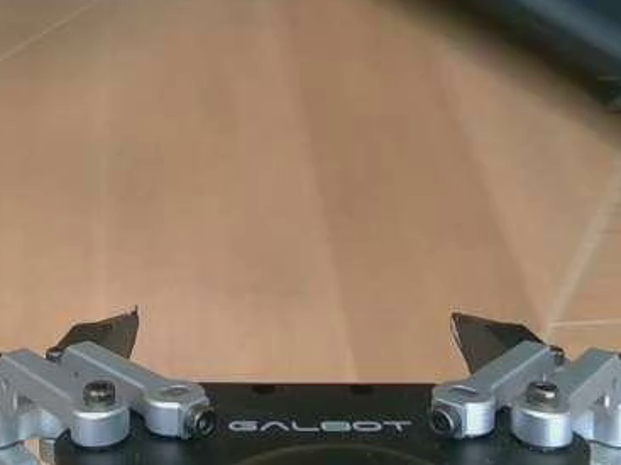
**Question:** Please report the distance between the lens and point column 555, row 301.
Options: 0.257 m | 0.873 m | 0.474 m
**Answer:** 0.474 m

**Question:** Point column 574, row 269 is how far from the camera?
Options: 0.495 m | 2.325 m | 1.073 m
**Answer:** 0.495 m

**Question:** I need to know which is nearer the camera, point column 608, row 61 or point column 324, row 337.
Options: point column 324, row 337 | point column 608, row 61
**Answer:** point column 324, row 337

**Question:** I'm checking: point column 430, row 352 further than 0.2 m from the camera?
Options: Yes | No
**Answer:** Yes

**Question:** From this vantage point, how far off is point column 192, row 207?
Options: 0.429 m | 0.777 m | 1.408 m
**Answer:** 0.429 m

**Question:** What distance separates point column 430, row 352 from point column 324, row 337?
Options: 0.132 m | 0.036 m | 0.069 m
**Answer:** 0.069 m

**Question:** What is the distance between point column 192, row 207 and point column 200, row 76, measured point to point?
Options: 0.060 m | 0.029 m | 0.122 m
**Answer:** 0.122 m

